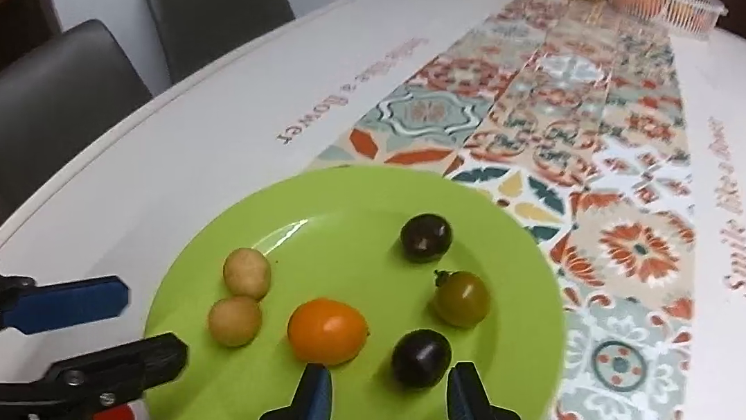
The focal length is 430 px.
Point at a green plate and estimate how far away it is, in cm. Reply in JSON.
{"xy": [327, 228], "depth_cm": 26.8}
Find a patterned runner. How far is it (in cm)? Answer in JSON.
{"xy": [577, 146], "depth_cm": 33.0}
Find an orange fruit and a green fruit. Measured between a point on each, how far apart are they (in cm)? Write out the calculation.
Orange fruit: pixel (327, 331), depth: about 19.1 cm
Green fruit: pixel (461, 300), depth: about 20.3 cm
Difference in the image plane: about 6.4 cm
Depth difference = 20.3 - 19.1 = 1.2 cm
Total distance = sqrt(difference in the image plane^2 + depth difference^2) = sqrt(6.4^2 + 1.2^2) = 6.5 cm
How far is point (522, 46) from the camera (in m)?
0.488
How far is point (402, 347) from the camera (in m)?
0.183
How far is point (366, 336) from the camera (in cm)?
20.0
